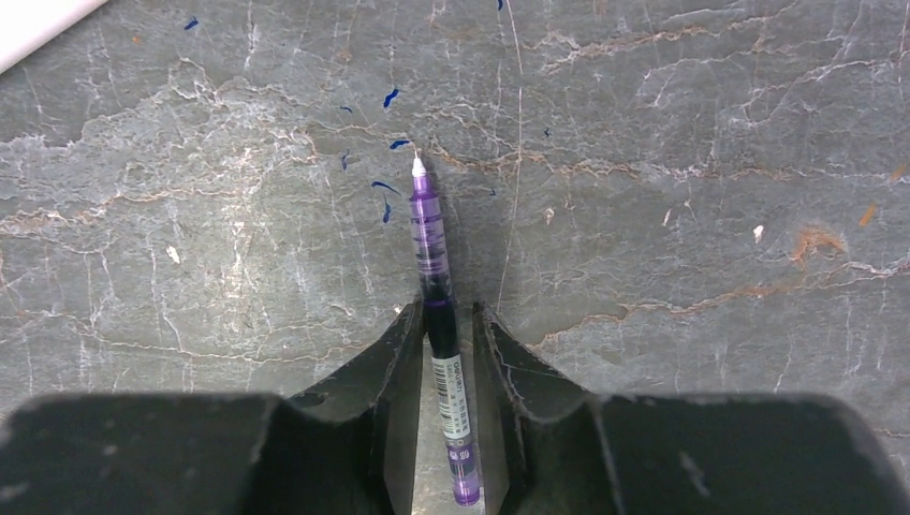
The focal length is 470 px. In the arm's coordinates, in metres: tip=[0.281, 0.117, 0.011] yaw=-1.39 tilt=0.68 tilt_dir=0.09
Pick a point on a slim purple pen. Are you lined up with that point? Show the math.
Slim purple pen: at (427, 235)
Going straight down, the gripper lands at: (447, 311)
Error right in the image ≈ -0.007 m
Error up in the image ≈ 0.026 m
Image right, in the arm's axes = (cos(yaw), sin(yaw)) = (cos(-1.39), sin(-1.39)) = (0.180, -0.984)
Image up, in the arm's axes = (-sin(yaw), cos(yaw)) = (0.984, 0.180)
Move = error right × image right + error up × image up = -0.007 × (0.180, -0.984) + 0.026 × (0.984, 0.180) = (0.024, 0.012) m
Target = tip + move = (0.281, 0.117) + (0.024, 0.012) = (0.305, 0.129) m
Distance to move = √(0.024² + 0.012²) = 0.027 m
Lined up (within 0.02 m)? 0.027 ≥ 0.02, so no
